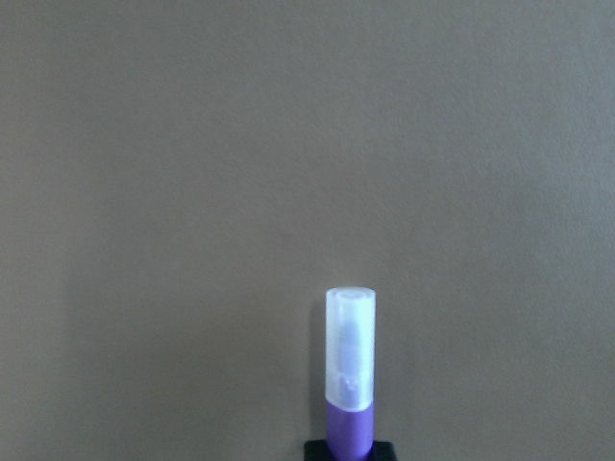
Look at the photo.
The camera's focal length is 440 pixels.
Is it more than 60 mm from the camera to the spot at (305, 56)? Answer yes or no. yes
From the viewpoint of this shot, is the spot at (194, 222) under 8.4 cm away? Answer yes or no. no
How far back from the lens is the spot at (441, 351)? approx. 16 cm
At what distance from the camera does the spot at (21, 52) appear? approx. 14 cm
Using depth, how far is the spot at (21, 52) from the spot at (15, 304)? approx. 8 cm
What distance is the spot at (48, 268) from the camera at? approx. 15 cm
